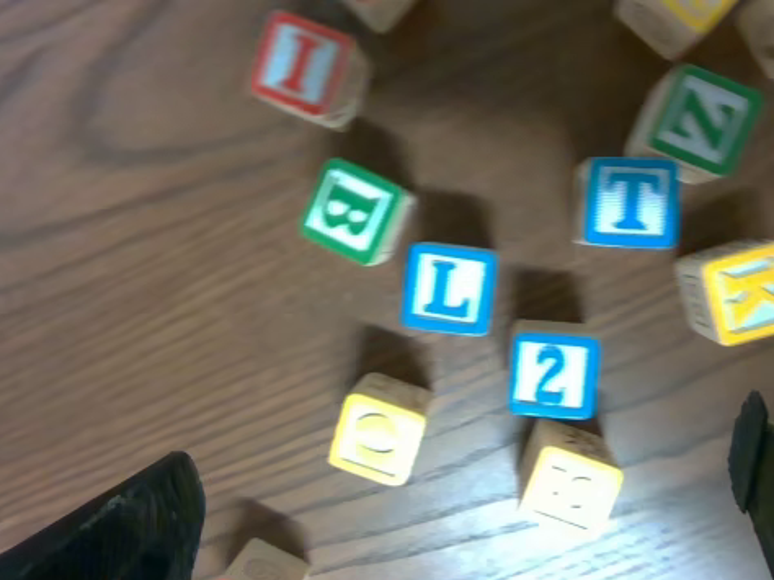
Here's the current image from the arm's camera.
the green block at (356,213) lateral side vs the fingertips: Left
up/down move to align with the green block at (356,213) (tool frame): 1.9 cm up
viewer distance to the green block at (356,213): 18.6 cm
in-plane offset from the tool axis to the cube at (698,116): 8.0 cm to the right; 5.1 cm up
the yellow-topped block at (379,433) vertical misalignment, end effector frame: 5.7 cm down
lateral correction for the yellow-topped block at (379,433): 2.8 cm to the left
